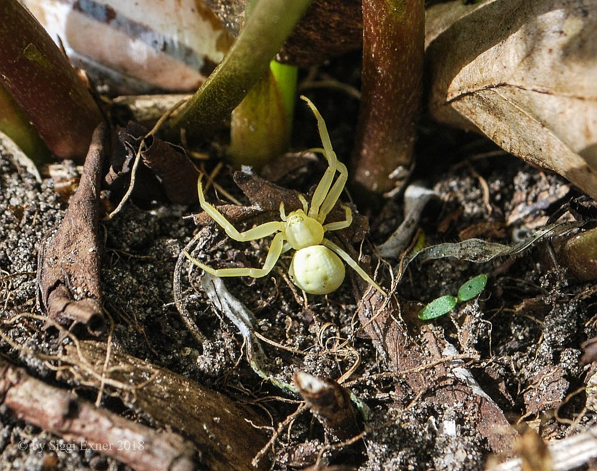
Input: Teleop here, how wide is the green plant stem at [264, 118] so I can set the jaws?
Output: 6 millimetres.
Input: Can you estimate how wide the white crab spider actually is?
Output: 13 millimetres.
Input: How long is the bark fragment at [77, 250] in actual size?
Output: 17 millimetres.
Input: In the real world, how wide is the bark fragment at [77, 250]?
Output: 5 millimetres.
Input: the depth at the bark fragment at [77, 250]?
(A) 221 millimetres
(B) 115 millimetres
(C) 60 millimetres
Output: (C)
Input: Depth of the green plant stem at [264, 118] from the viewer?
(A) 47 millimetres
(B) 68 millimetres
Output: (B)
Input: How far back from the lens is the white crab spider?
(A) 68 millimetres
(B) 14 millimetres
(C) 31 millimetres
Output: (A)
